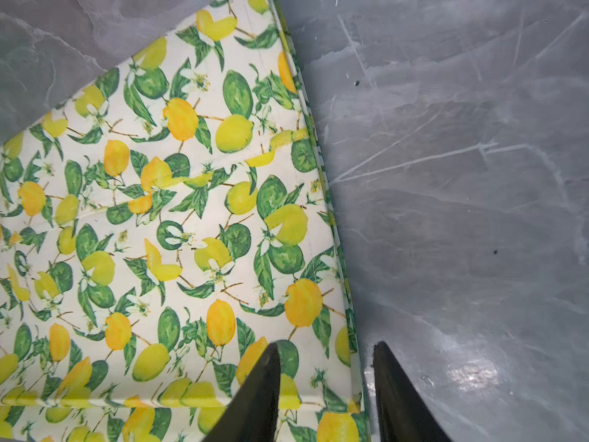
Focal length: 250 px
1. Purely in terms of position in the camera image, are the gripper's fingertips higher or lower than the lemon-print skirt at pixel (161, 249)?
lower
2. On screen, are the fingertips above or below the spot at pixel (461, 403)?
above
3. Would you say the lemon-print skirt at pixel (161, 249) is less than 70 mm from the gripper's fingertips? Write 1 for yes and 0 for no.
0
